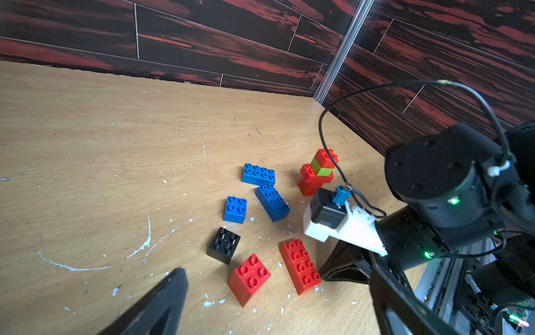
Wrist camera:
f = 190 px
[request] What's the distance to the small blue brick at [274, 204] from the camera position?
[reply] 31.4 centimetres
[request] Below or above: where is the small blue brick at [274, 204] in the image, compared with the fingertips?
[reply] above
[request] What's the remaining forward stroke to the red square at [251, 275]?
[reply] 7.5 centimetres
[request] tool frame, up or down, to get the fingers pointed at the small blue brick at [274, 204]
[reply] down
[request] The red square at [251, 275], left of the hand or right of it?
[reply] left
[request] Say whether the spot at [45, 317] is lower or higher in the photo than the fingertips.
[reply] lower
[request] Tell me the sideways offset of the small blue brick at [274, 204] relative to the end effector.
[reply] 0.4 centimetres right
